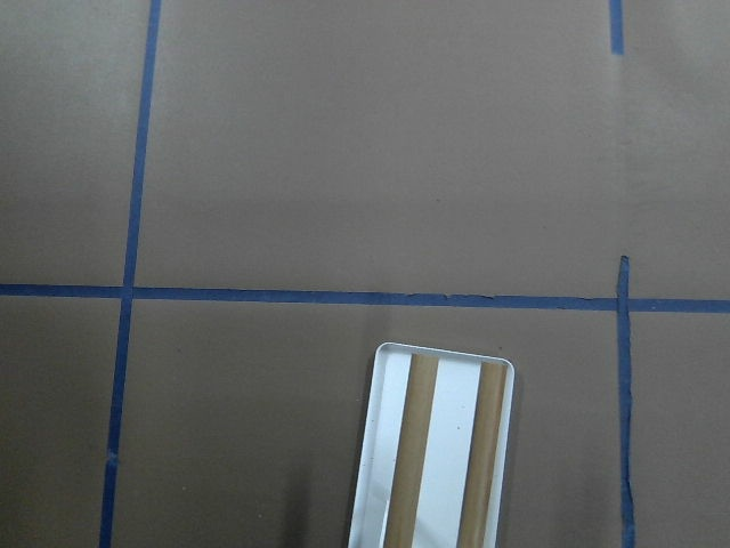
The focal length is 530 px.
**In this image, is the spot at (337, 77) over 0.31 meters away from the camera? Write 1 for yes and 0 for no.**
1

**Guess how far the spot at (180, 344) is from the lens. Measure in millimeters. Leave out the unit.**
439

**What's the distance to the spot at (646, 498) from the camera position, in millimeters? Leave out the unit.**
390

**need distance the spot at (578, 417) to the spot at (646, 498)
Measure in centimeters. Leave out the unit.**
7.4

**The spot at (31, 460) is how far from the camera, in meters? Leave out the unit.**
0.437

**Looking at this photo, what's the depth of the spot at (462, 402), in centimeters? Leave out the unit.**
41.1

